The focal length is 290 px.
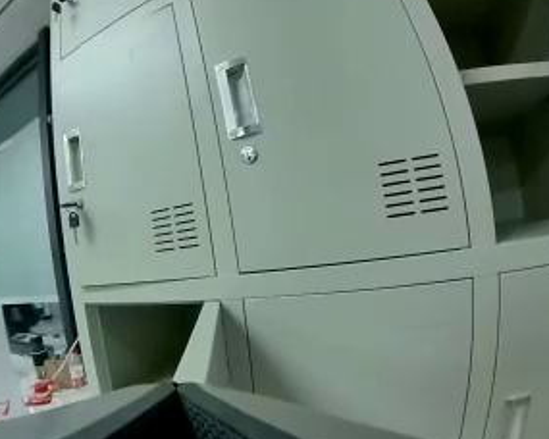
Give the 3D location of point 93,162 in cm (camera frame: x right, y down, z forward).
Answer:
(-28.7, -9.8, 40.5)

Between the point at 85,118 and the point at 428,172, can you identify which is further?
the point at 85,118

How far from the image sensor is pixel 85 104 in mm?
411

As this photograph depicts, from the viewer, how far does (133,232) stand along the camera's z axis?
38.7 cm

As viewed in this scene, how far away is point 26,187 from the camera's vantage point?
58.78 inches

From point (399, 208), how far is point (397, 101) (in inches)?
4.67

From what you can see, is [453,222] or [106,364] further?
[106,364]

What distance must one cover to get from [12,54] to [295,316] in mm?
2619

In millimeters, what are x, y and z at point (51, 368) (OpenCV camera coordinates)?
(-1033, 739, 1018)

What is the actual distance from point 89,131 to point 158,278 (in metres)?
0.276

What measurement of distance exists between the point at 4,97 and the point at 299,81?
9.023 feet

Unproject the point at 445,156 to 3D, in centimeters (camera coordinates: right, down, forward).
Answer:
(18.8, -6.7, 31.4)

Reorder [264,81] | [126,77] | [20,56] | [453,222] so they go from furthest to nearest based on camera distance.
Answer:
[20,56] → [126,77] → [264,81] → [453,222]

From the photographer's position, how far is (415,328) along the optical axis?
317 mm

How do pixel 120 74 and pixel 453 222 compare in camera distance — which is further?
pixel 120 74

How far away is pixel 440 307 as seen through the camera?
12.28 inches

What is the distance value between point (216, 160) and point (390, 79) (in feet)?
0.745

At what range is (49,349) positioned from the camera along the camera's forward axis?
1.200 meters

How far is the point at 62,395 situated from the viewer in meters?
0.911

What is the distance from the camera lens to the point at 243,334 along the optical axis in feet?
1.165

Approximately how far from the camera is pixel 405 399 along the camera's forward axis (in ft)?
1.034

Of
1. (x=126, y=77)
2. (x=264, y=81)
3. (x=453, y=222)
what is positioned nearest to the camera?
(x=453, y=222)

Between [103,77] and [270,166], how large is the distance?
1.083 feet
